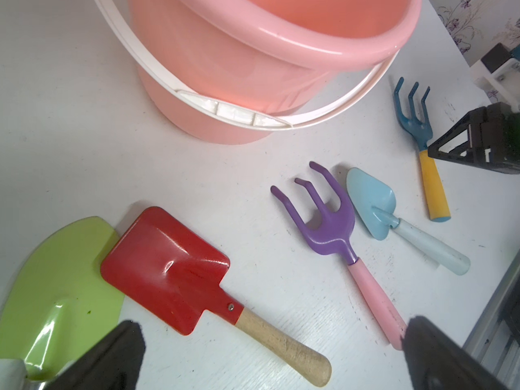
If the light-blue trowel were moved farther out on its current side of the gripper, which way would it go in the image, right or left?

right

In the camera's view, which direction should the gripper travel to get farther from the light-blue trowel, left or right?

left

